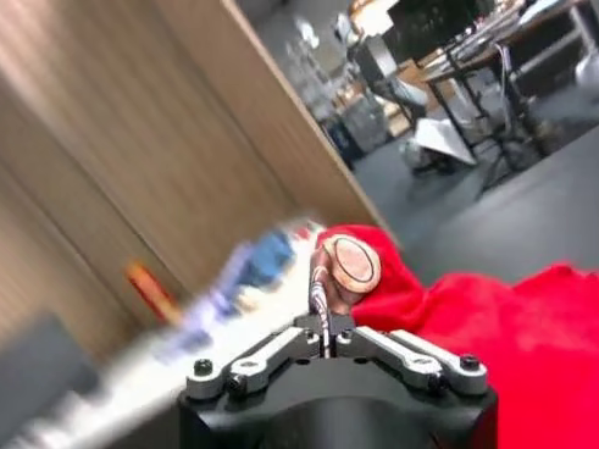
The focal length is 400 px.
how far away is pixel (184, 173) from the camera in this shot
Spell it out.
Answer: One hundred thirty-eight centimetres
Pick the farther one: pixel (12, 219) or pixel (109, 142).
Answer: Pixel (12, 219)
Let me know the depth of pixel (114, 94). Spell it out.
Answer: One hundred thirty centimetres
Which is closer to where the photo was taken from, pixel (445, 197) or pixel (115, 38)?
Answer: Pixel (115, 38)
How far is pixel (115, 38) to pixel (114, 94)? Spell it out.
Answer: Seventeen centimetres
